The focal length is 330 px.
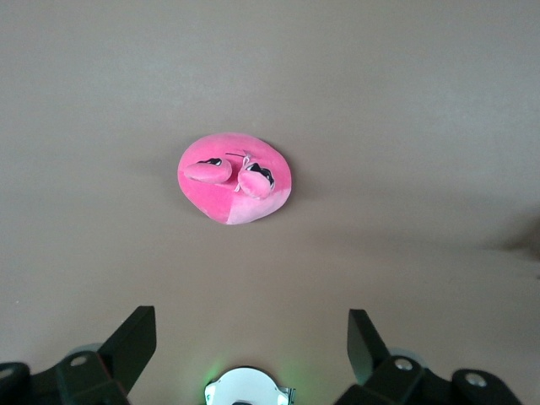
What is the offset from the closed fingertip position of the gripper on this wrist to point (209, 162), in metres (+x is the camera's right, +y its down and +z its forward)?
(-0.073, -0.120, 0.270)

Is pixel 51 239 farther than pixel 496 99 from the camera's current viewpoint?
Yes

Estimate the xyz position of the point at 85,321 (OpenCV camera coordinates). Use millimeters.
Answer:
(-403, 250, 699)

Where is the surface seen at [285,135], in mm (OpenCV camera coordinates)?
(23, -126, 582)

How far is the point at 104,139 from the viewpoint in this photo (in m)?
0.60

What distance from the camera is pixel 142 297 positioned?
67.5 centimetres

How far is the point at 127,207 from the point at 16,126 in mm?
253

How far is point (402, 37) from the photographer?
533 mm

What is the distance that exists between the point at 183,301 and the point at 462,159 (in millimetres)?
595

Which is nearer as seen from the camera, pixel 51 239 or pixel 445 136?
pixel 445 136

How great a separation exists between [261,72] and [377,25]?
0.20 meters

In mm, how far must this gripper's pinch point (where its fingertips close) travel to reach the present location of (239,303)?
519

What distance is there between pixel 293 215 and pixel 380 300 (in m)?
0.24

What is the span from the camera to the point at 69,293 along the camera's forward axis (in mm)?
685

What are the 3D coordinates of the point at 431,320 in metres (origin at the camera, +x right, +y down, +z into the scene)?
(0.314, 0.225, 0.641)

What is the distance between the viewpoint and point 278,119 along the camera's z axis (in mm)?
576

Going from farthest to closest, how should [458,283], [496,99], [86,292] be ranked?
[86,292]
[458,283]
[496,99]

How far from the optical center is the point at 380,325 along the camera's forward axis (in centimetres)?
65.1

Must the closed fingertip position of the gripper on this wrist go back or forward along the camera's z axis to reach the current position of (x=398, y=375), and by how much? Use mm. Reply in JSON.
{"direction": "back", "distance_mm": 63}

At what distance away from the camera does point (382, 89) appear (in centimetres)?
55.3

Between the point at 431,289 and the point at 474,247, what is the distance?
0.365 ft

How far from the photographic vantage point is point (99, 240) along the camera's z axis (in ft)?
2.14

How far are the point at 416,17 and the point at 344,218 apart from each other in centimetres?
35.3

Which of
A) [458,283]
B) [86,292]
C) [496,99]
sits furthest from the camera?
[86,292]

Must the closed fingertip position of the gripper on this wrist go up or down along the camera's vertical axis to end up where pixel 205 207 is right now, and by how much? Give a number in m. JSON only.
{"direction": "up", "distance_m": 0.061}

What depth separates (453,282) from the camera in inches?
24.43

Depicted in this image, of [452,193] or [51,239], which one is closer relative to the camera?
[452,193]
